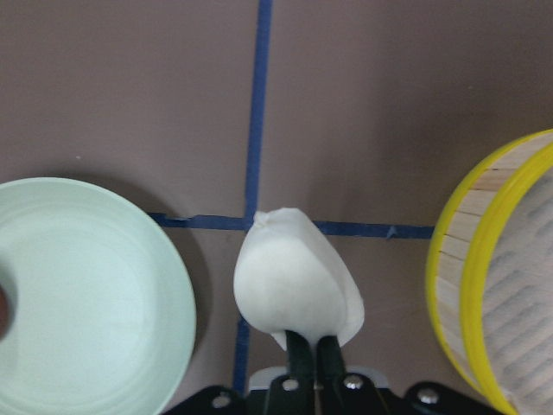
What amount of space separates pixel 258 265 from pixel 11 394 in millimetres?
253

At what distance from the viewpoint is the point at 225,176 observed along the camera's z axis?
297mm

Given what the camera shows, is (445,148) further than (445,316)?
Yes

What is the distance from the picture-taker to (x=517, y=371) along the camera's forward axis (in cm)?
28.2

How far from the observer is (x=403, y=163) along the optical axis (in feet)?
0.988

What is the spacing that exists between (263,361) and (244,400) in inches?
8.04

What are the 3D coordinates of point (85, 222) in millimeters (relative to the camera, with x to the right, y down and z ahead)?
(-139, 10, 290)

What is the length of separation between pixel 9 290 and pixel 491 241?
33.0cm

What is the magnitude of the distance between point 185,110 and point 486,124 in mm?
225

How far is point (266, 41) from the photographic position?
0.954 feet

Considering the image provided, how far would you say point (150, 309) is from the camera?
296mm

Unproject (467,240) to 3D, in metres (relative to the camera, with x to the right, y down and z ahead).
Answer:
(0.121, 0.020, 0.257)

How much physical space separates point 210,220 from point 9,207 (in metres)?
0.139

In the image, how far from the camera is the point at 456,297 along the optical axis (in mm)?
257

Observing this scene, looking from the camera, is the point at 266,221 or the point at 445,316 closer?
the point at 266,221

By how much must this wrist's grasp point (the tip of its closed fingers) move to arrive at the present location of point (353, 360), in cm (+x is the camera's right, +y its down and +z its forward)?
(4.6, 5.9, 14.9)

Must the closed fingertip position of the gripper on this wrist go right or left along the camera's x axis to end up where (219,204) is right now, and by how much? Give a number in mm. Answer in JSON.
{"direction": "left", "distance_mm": 56}

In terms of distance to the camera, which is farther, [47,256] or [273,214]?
[47,256]

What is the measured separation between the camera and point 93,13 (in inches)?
11.22

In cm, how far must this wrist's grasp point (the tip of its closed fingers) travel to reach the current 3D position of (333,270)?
3.5

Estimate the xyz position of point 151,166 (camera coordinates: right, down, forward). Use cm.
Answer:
(-9.3, -3.1, 29.4)

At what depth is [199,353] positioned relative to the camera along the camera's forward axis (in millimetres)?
305

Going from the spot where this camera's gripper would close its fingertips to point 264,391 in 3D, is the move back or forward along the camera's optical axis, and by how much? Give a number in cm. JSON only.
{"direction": "back", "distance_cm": 4.2}

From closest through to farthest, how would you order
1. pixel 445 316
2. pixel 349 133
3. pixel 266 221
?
pixel 266 221, pixel 445 316, pixel 349 133

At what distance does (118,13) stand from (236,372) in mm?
278

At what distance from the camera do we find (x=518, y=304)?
28.0 cm

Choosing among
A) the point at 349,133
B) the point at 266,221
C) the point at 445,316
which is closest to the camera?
the point at 266,221
